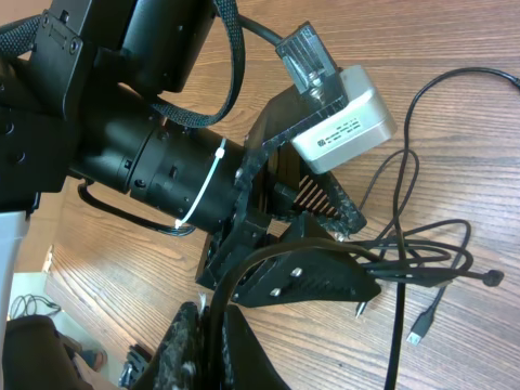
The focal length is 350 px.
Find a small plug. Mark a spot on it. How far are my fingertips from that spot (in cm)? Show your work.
Where the fingertips would meet: at (218, 322), depth ≈ 9.5 cm
Small plug: at (425, 320), depth ≈ 40.5 cm
Forward = object depth - fingertip depth = 40.5 - 9.5 = 31.0 cm
Right of the fingertips ≈ 24.0 cm
Down from the fingertips ≈ 11.3 cm
Total distance = √(forward² + right² + down²) = √(31.0² + 24.0² + 11.3²) = 40.8 cm
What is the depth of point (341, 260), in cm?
18.7
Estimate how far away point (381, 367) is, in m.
0.431
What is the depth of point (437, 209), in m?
0.417
